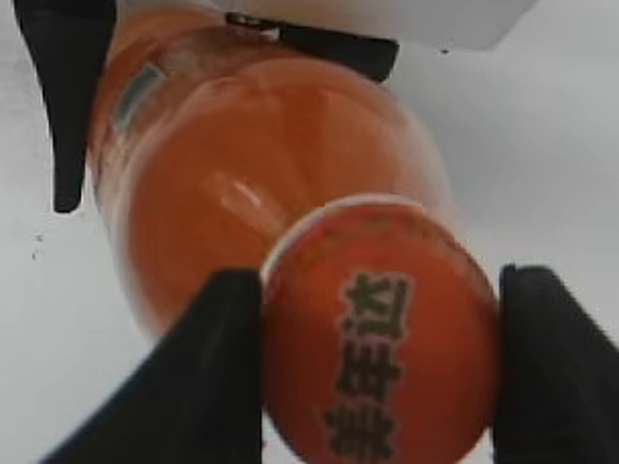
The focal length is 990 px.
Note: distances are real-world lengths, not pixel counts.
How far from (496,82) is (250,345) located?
27.7 centimetres

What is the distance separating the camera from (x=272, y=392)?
0.114 meters

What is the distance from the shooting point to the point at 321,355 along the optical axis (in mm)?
110

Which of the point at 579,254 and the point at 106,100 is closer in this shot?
the point at 106,100

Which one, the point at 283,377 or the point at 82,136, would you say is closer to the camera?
the point at 283,377

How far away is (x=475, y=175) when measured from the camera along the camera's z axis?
14.60 inches

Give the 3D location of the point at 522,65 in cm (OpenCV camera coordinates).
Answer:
(8.0, -6.2, 36.5)

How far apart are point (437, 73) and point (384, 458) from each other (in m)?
0.264

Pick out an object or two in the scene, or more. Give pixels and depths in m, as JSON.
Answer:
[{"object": "cap", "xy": [376, 369], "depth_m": 0.109}]

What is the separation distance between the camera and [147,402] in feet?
0.300

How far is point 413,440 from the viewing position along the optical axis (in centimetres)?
11.0

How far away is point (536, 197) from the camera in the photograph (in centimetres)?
37.8

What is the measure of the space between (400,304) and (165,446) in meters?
0.034

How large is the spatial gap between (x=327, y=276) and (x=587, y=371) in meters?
0.031

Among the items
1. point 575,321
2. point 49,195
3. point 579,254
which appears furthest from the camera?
point 579,254

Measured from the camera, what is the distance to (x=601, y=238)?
0.388 meters

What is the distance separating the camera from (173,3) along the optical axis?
12.42 inches

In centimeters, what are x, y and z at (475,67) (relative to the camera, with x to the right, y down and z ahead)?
(6.1, -6.1, 36.2)
